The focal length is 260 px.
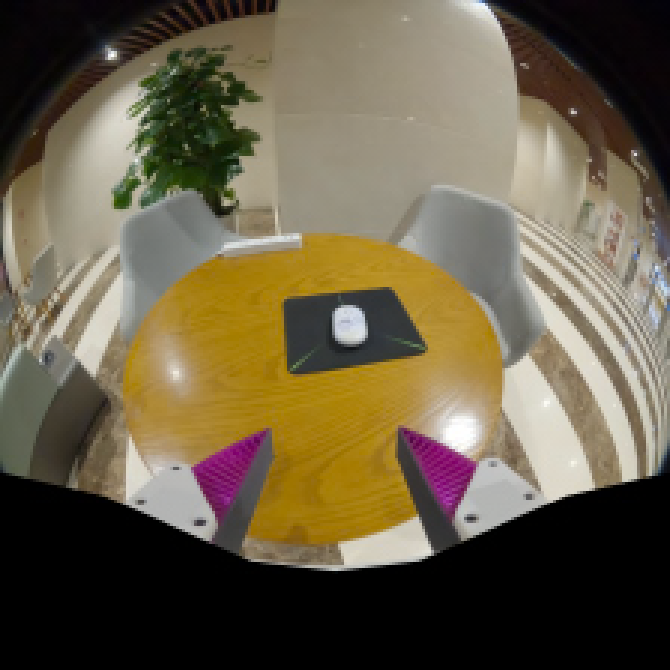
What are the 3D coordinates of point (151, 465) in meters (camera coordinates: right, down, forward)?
(-0.279, 0.198, 0.280)

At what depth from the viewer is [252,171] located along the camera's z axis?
282.7cm

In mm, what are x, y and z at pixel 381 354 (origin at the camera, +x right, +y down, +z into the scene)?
(80, 35, 451)

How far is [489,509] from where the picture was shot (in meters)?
0.063

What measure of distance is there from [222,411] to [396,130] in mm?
1248

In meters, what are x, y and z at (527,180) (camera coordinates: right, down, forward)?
(4.361, -3.469, 3.836)

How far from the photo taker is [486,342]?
47.8cm

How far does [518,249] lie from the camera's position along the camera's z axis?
0.988 metres

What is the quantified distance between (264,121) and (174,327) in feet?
10.701

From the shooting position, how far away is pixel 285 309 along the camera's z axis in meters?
0.531

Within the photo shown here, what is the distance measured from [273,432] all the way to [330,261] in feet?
1.536

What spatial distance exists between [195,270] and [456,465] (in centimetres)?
75.9

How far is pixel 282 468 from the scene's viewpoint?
30.9cm

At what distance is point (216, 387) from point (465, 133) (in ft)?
4.968

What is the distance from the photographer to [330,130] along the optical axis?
2.791ft

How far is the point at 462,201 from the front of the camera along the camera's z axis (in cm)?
101.1

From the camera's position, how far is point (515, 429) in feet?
3.798

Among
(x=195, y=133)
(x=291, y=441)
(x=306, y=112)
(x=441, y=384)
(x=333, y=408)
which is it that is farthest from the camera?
(x=195, y=133)

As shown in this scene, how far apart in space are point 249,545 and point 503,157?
2.377 m

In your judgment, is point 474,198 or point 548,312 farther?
point 548,312

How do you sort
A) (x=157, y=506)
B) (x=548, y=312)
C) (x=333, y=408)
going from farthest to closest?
(x=548, y=312) > (x=333, y=408) > (x=157, y=506)

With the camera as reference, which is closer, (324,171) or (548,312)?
(324,171)

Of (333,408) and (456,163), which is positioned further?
(456,163)
